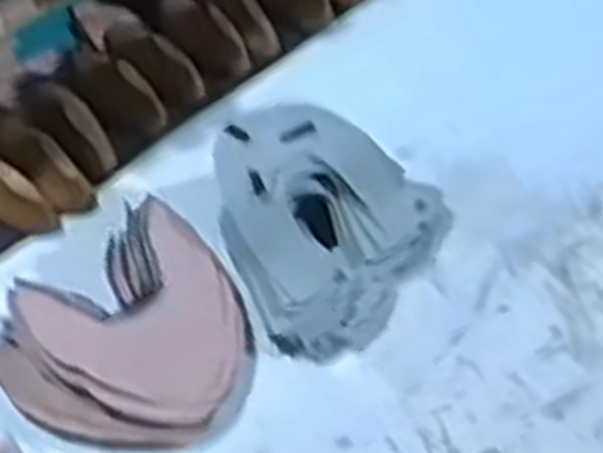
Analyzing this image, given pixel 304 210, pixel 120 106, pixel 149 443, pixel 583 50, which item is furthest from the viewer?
pixel 583 50

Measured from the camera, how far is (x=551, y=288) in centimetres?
104.5

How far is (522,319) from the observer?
1.029 m

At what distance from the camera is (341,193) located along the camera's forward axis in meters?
1.013

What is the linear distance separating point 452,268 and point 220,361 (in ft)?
0.811

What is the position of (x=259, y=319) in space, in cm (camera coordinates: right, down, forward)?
(-3.7, 8.3, 99.2)

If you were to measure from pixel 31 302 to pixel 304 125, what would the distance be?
0.283 m

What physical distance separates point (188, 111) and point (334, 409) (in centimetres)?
36.7

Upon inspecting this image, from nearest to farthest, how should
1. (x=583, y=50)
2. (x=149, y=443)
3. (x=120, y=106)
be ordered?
(x=149, y=443)
(x=120, y=106)
(x=583, y=50)

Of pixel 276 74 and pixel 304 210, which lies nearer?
pixel 304 210

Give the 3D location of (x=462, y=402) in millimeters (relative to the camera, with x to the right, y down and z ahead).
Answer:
(143, 157, 980)

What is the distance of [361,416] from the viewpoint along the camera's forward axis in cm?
95.9

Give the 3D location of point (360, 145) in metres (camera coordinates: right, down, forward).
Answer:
(0.054, -0.074, 1.006)

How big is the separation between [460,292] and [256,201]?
0.729 ft

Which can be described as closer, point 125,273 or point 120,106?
point 125,273

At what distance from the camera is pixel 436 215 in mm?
1056

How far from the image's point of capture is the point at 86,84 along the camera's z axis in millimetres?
1134

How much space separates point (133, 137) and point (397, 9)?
1.149 feet

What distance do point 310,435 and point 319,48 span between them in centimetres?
47.5

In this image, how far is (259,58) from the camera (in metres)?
1.191

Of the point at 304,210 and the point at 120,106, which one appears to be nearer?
the point at 304,210

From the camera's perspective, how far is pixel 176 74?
1.132 m

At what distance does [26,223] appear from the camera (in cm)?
104.9
